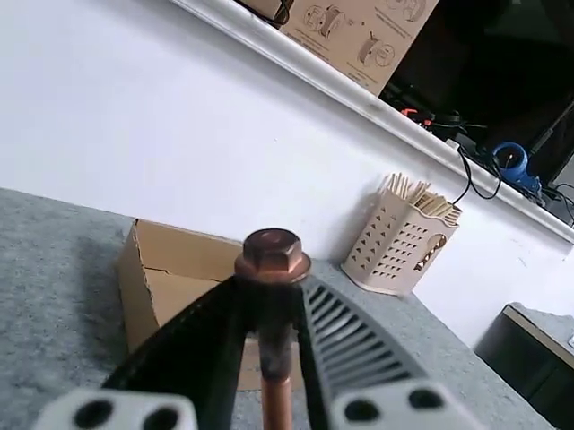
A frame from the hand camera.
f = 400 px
What's nearer the camera in this picture, the spot at (522, 331) or the copper bolt near (272, 260)?
The copper bolt near (272, 260)

Let me know the depth of the spot at (313, 359). Answer in centimeters.
Approximately 8.9 centimetres

Give me the depth of the spot at (193, 278). Answer in centimeters.
Approximately 42.8 centimetres

Which is at a greater distance from the camera, the spot at (205, 412) or the spot at (236, 126)?
The spot at (236, 126)

